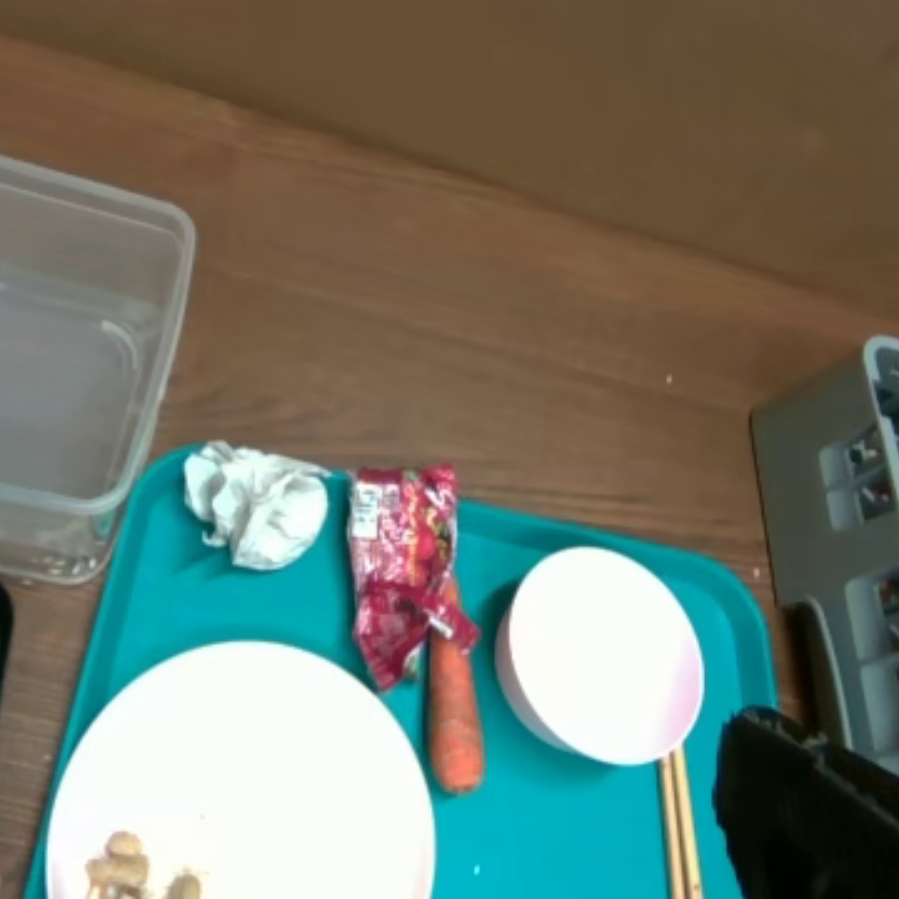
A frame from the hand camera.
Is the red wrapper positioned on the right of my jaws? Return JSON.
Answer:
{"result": true}
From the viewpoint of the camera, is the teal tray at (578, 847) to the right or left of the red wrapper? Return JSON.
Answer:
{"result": "right"}
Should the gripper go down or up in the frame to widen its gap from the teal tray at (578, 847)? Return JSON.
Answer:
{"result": "up"}
